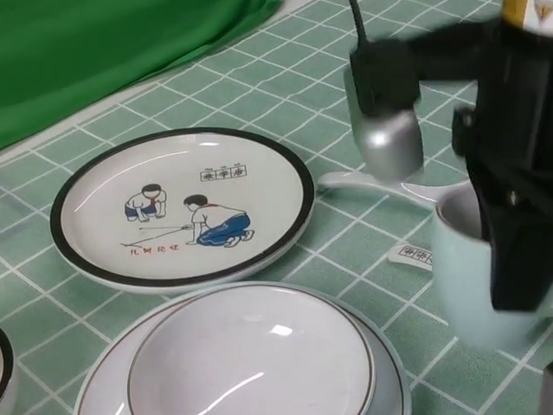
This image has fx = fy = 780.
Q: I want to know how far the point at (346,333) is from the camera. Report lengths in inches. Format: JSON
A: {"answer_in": 16.6}
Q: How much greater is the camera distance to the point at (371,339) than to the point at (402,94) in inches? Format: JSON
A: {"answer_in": 6.0}
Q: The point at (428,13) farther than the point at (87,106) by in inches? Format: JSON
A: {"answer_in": 4.6}
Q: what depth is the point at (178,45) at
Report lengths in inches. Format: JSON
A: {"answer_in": 30.8}
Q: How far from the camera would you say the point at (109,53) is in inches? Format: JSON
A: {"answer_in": 28.9}
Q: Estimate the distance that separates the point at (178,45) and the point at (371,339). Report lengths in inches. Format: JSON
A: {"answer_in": 17.1}
